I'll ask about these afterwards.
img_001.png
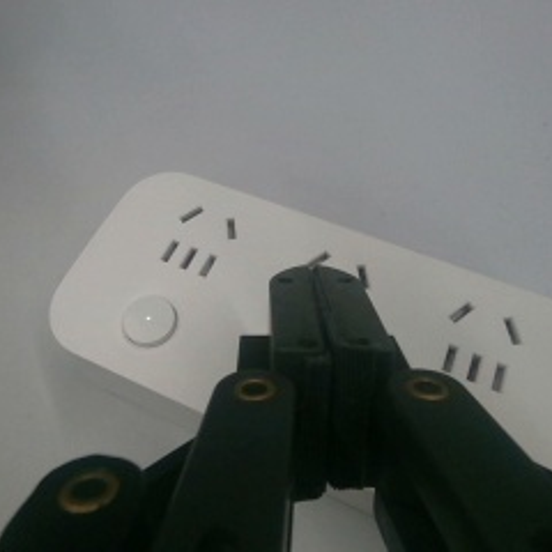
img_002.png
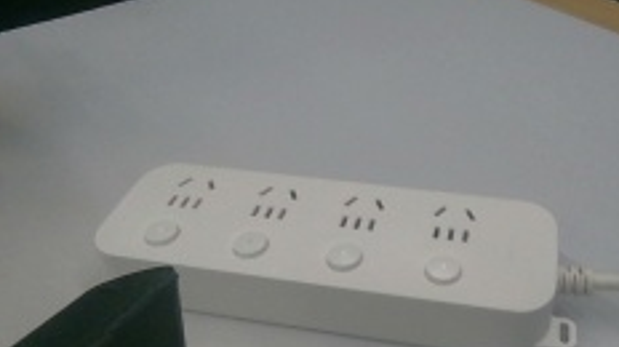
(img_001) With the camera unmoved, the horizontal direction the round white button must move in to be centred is right.
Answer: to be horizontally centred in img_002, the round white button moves left.
